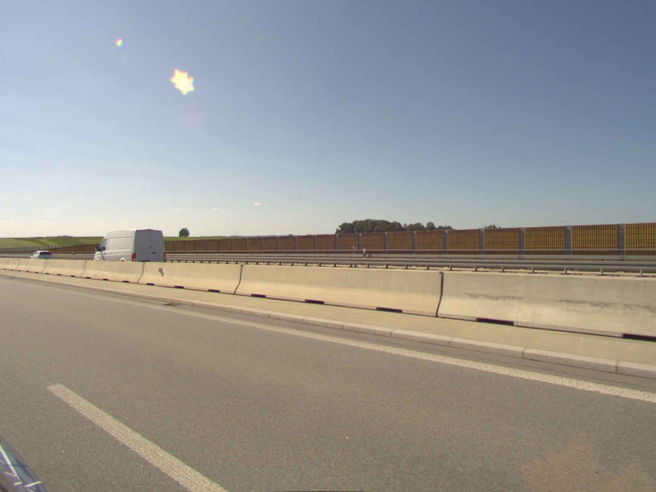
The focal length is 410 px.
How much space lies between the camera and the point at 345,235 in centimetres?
2751

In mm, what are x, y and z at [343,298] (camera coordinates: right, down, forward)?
(332, 1101, 8800)

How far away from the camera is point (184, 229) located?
21070 millimetres

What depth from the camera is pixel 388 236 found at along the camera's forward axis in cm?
2533

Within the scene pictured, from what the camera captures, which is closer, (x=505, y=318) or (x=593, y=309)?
(x=593, y=309)

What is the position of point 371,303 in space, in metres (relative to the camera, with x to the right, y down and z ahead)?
(0.88, 1.13, 8.29)

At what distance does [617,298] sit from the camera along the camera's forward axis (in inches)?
226

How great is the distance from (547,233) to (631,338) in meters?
15.6

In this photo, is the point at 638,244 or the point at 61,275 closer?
the point at 638,244

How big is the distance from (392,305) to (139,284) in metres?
10.8

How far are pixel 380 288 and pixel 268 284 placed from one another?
3.39 m

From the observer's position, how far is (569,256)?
58.9ft

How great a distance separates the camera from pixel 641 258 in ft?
53.5

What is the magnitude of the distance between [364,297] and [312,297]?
55.1 inches

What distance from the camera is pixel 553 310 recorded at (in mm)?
6229

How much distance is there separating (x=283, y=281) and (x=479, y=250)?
14650mm

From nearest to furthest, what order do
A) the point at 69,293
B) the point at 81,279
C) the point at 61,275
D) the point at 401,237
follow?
the point at 69,293 → the point at 81,279 → the point at 61,275 → the point at 401,237

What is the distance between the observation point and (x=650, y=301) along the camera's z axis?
18.0 feet

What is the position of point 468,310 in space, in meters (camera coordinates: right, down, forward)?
(2.38, 1.07, 6.99)

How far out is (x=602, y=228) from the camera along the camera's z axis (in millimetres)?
18128

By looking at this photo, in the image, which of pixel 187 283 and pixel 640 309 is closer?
pixel 640 309

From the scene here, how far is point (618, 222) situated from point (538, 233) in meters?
3.18

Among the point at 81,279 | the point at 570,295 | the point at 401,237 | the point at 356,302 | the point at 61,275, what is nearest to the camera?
the point at 570,295
